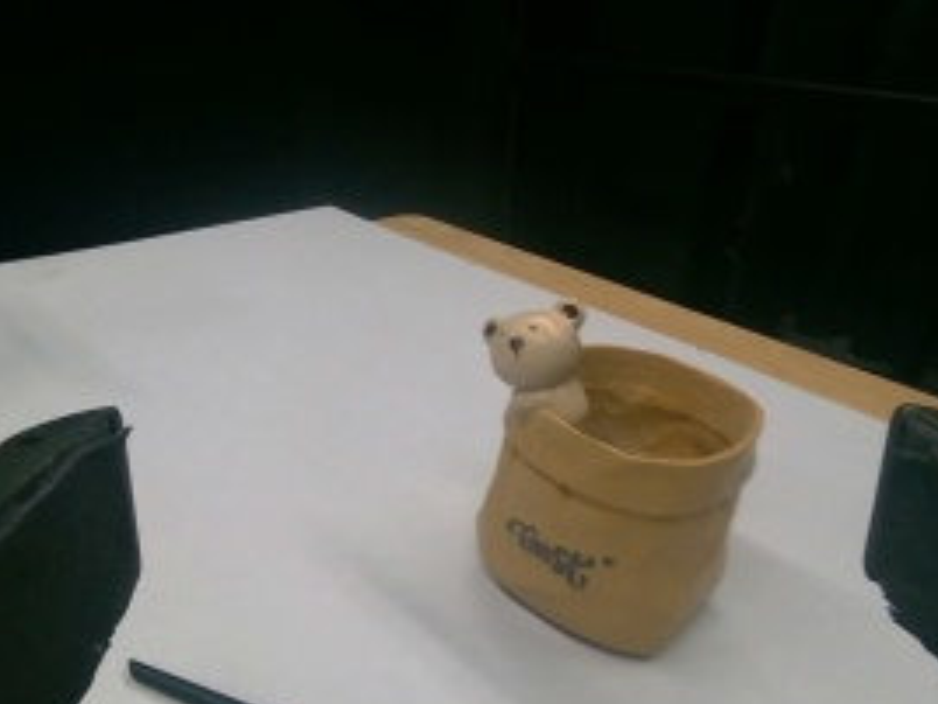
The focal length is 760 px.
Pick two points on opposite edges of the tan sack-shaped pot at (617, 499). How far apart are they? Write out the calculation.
Physical span ≈ 9.7 cm
Edges: (525, 604), (653, 354)
Span in pixels = √((653 − 525)² + (604 − 354)²) = 281 px
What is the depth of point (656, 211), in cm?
157.2
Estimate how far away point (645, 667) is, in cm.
24.4
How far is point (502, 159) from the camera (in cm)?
155.8
